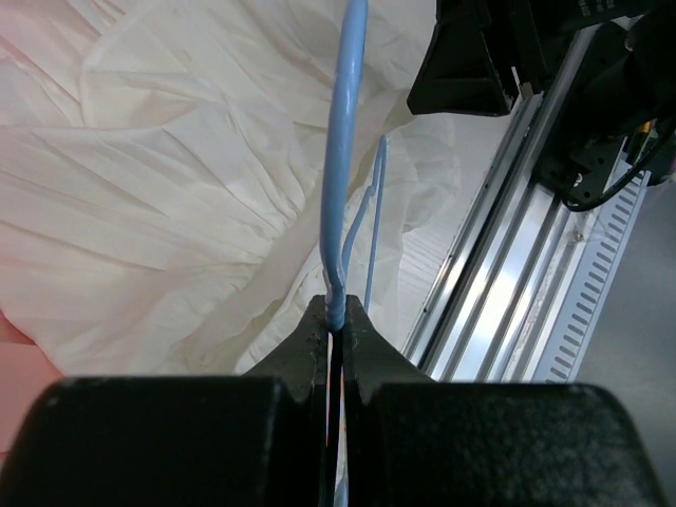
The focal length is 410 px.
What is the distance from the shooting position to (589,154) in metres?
0.393

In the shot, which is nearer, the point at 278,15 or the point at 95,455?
the point at 95,455

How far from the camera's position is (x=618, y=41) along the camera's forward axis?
423mm

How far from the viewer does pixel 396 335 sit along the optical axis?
0.350 metres

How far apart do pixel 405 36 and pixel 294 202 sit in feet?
0.698

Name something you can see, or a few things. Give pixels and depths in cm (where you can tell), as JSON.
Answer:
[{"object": "blue wire", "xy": [346, 127]}, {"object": "skirt", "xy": [158, 211], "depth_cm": 26.7}]

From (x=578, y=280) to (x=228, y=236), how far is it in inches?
12.75

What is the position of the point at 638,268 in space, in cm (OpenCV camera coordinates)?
(29.2, 1.1, 40.0)

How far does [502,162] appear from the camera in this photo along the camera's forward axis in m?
0.393

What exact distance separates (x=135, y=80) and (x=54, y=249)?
0.393ft

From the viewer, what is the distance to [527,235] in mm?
385

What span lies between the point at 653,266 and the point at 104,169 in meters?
0.486

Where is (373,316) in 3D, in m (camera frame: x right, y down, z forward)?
(0.024, 0.049, 0.342)

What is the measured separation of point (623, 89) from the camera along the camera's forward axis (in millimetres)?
345

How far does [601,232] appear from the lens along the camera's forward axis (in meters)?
0.397

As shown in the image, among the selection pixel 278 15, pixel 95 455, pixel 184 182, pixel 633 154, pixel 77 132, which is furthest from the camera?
pixel 633 154

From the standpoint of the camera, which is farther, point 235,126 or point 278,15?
point 278,15

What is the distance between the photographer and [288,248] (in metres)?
0.308
